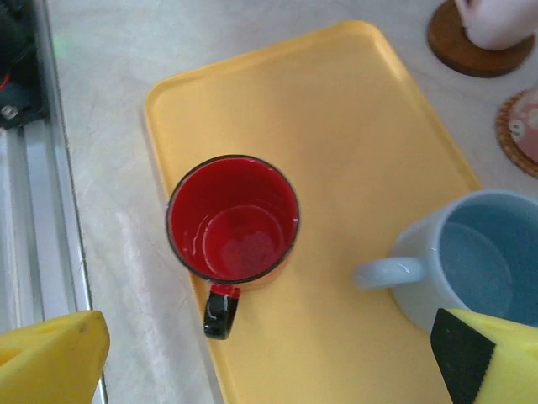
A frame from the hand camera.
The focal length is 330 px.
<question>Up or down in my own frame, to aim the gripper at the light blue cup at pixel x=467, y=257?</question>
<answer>down</answer>
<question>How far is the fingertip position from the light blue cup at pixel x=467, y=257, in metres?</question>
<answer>around 0.251 m</answer>
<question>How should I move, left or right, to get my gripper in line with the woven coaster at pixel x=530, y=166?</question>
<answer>right</answer>
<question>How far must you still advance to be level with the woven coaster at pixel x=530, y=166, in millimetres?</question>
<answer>around 222 mm</answer>
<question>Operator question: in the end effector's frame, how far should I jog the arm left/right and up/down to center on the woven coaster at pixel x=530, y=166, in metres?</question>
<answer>0.244 m to the right, 0.031 m down</answer>
